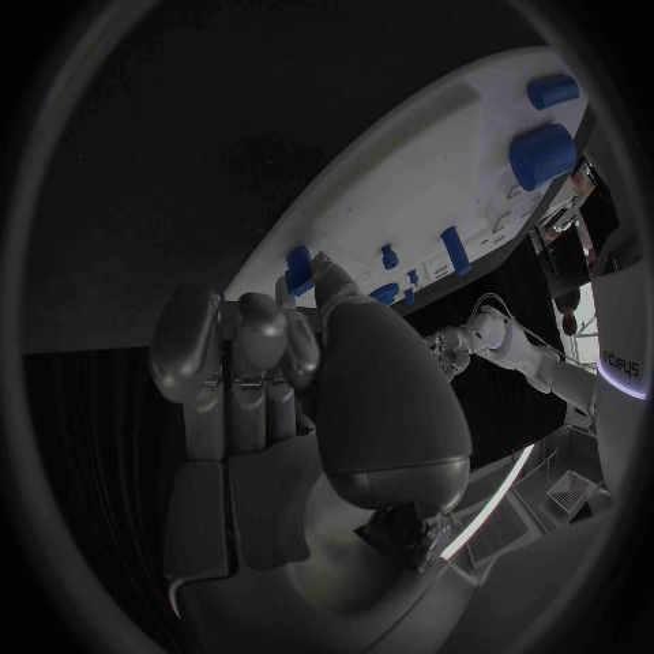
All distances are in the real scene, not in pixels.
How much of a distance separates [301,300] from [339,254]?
0.282 ft

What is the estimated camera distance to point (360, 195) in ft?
0.283

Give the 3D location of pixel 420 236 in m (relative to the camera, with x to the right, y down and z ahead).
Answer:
(0.087, -0.064, 0.142)

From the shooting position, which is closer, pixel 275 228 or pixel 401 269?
pixel 275 228

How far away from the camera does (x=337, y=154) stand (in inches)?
3.26

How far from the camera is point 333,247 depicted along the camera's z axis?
5.85 inches

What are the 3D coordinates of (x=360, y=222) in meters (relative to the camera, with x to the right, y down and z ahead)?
(0.024, -0.052, 0.107)

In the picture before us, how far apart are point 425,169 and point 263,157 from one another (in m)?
0.086

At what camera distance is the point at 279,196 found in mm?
97

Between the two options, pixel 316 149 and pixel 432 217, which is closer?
pixel 316 149

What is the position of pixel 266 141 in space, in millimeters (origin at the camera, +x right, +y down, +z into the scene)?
(-26, -69, 66)

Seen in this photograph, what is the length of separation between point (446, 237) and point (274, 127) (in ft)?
0.532

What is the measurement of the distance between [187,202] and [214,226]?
0.023 metres

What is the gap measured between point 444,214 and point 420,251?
0.053 m

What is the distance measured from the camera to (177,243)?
0.092 metres

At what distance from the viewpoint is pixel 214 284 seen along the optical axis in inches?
5.70

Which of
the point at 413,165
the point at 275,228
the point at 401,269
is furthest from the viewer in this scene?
the point at 401,269

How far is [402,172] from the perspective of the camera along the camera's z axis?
0.253 feet

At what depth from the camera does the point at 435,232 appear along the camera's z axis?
142 millimetres

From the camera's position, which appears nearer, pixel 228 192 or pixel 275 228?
pixel 228 192

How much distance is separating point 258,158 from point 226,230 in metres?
0.046

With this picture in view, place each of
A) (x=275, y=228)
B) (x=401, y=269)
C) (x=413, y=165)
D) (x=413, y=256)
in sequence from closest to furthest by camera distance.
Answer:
1. (x=413, y=165)
2. (x=275, y=228)
3. (x=413, y=256)
4. (x=401, y=269)

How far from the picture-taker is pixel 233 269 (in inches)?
5.45
